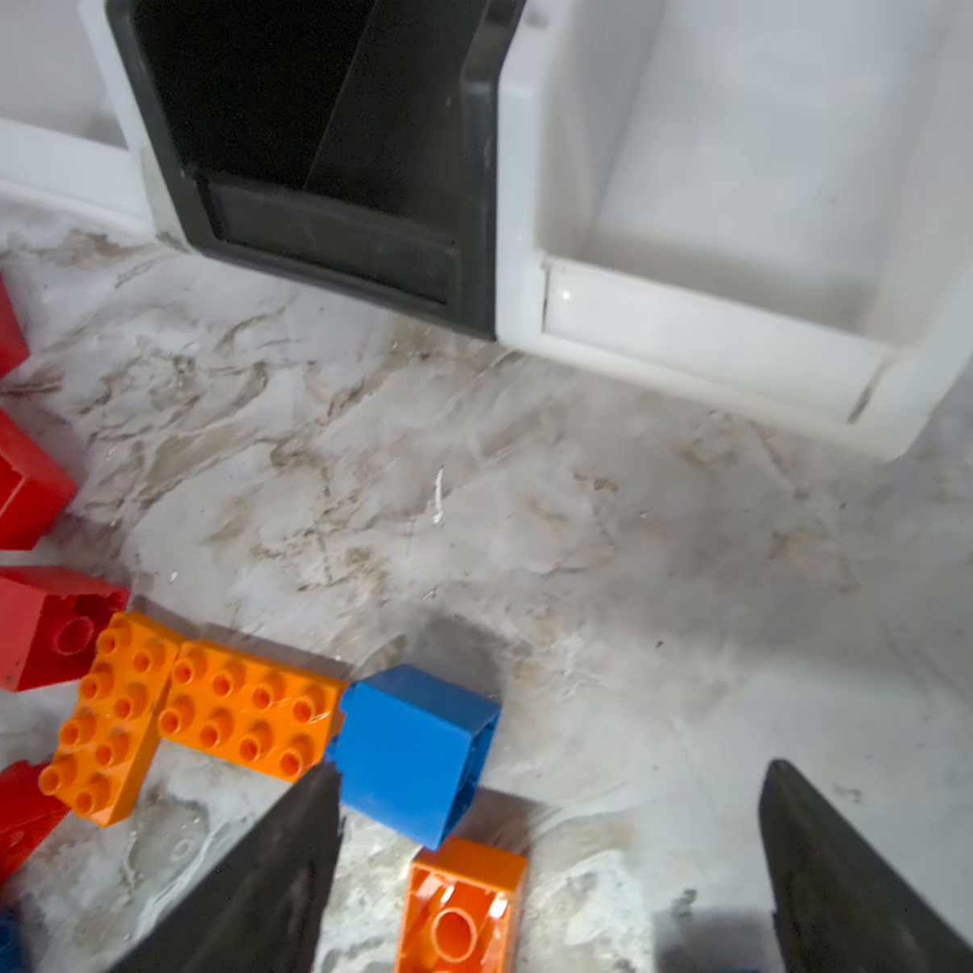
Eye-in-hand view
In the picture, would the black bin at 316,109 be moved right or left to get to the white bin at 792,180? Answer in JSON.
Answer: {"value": "right"}
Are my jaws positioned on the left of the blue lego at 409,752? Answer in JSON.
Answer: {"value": false}
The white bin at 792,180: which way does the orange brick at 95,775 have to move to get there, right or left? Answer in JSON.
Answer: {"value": "right"}
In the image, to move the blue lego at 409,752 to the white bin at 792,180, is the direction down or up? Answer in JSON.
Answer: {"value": "up"}
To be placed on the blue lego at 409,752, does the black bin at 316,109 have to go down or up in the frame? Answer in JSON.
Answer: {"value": "down"}
